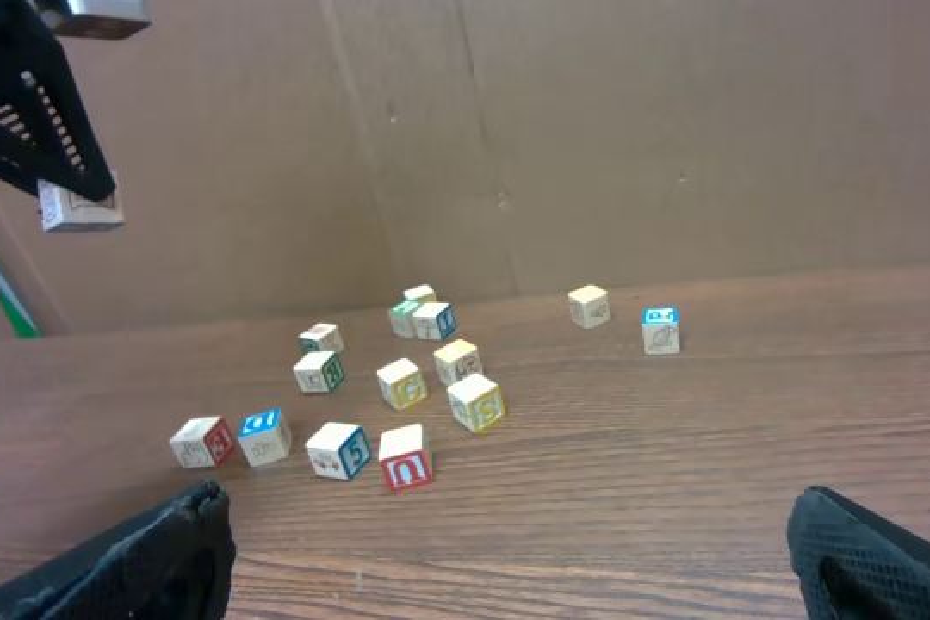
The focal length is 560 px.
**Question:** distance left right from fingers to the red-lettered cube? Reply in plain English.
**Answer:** 8.3 cm left or so.

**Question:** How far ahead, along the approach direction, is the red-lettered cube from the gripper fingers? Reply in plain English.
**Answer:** 22.7 cm more.

